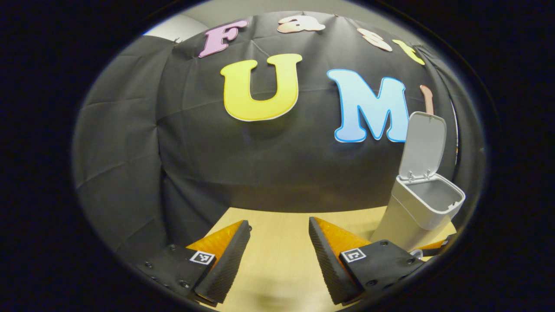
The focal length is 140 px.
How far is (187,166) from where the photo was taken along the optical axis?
2.022 ft

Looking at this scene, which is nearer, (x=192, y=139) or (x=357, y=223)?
(x=357, y=223)

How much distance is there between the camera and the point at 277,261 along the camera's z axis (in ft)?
1.15

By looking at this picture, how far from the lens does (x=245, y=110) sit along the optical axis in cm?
51.0

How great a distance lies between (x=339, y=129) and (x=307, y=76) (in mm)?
274

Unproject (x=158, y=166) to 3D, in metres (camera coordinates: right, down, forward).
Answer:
(-0.708, 0.044, 0.597)

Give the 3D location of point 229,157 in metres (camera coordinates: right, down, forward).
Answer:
(-0.208, -0.009, 0.578)

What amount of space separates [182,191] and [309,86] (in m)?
0.90

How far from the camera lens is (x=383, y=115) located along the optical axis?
0.42m

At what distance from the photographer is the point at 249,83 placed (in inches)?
18.98

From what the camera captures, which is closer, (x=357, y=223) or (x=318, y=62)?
(x=318, y=62)

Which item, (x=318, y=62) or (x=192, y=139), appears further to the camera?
(x=192, y=139)

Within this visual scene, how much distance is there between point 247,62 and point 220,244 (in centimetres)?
67.2

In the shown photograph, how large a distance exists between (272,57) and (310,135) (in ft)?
1.39

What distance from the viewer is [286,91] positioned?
1.559 ft

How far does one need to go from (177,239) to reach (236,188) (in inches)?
26.98

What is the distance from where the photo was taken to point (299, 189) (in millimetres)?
584

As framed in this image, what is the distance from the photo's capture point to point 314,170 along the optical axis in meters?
0.55

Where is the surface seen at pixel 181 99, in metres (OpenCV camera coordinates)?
(-0.492, -0.351, 0.522)

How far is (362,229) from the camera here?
44.1 cm

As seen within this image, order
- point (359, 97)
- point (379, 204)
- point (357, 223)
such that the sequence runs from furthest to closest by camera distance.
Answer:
point (379, 204)
point (357, 223)
point (359, 97)

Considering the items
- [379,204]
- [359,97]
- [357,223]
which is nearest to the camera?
[359,97]

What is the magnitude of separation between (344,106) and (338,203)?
0.49 meters
